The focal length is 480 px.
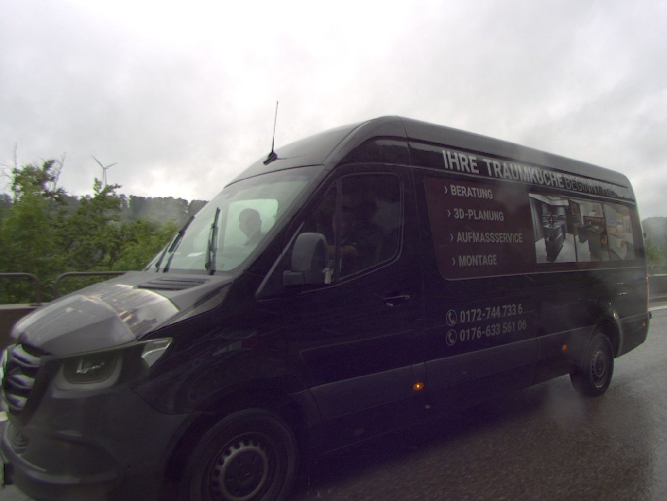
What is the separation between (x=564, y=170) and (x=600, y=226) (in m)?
0.97

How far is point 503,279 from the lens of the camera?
12.9ft

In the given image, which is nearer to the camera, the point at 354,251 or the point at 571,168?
the point at 354,251

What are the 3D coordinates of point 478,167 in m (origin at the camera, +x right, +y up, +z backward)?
(1.26, 0.70, -4.14)

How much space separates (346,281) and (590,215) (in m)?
3.25

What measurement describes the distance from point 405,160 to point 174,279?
1.81 metres

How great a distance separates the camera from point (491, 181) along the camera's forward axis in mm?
4081

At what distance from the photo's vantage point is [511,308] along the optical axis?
13.3 feet

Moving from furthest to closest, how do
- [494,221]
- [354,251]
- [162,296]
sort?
[494,221], [354,251], [162,296]

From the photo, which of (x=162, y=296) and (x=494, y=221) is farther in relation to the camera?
(x=494, y=221)

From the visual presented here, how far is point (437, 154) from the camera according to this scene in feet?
12.2

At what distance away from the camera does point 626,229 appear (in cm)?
570

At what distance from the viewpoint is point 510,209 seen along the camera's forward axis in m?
4.19

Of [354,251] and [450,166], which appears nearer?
[354,251]

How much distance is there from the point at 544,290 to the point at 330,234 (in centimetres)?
208

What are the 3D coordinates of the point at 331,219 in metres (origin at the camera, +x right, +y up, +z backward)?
(-0.02, 0.30, -4.82)

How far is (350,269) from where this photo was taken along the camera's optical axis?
13.5 feet

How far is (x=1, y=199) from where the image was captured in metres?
11.4

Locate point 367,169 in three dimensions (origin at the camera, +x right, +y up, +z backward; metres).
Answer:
(0.25, 0.54, -3.38)

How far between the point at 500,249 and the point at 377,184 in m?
1.43

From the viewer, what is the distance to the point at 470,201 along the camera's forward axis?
12.7ft

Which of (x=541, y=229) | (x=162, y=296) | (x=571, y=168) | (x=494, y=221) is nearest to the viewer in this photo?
(x=162, y=296)

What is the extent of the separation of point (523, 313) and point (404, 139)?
1940mm
